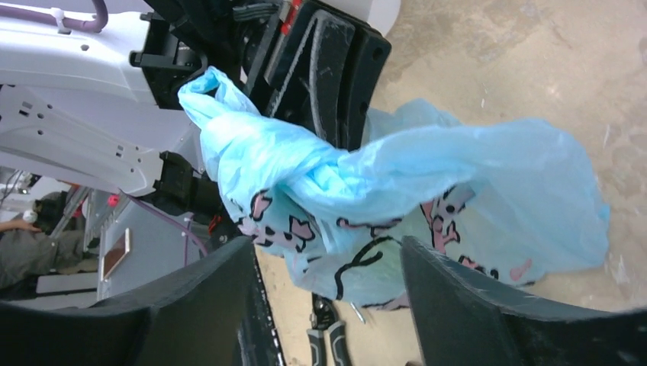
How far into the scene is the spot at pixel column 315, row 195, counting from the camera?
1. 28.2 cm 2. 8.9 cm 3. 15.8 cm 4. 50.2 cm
3
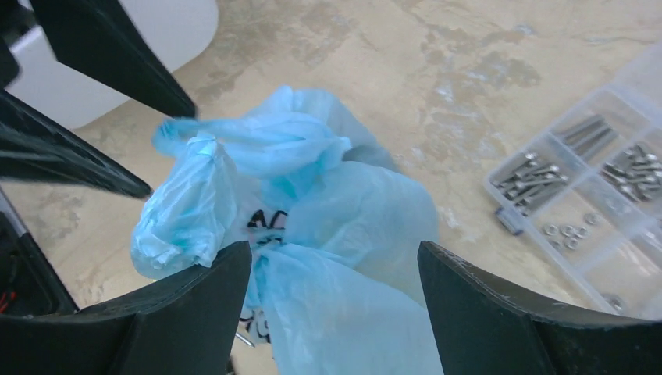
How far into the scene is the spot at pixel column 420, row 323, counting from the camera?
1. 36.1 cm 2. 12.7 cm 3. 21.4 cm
3
